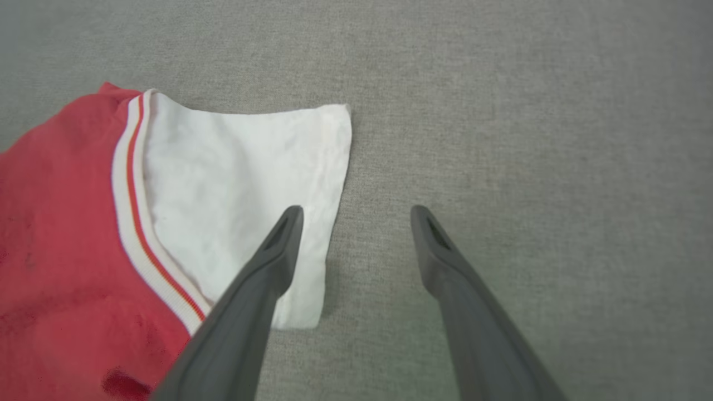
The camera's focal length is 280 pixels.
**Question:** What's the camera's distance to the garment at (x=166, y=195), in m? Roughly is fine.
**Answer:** Around 0.12 m.

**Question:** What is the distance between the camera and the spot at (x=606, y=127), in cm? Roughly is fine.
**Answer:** Around 14 cm.

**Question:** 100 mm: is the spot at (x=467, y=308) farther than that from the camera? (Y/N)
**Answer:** N.

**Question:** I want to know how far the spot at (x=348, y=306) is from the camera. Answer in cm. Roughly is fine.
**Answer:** Around 13 cm.

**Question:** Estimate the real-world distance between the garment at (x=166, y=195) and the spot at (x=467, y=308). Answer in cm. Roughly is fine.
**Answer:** Around 13 cm.

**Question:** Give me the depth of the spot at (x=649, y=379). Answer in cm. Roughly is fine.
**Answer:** Around 11 cm.

